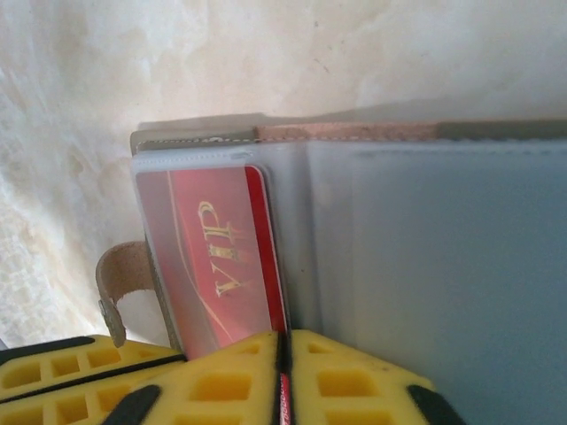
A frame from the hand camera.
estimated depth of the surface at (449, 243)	0.066m
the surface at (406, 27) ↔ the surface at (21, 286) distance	0.333m
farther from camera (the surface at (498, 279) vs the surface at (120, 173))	the surface at (120, 173)
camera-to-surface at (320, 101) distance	0.077m
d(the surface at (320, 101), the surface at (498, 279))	0.050m
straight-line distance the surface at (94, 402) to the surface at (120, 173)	0.080m
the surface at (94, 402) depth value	0.104m
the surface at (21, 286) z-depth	0.280m
